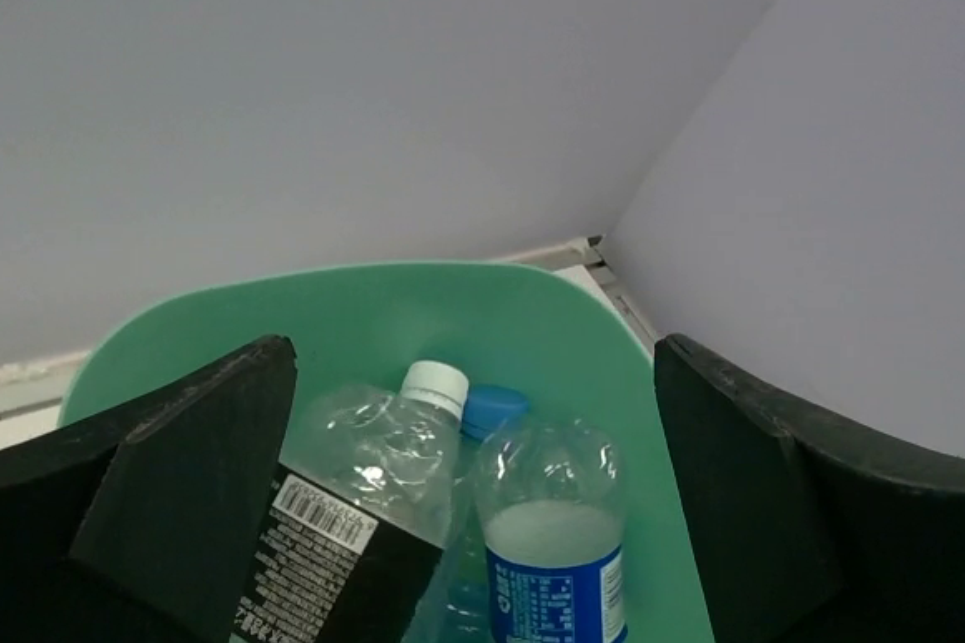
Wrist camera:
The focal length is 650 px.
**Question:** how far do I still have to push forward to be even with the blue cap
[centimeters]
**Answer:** 5.8 cm

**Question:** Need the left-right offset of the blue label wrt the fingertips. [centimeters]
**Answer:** Right by 2.1 cm

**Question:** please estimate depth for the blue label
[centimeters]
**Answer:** 23.8 cm

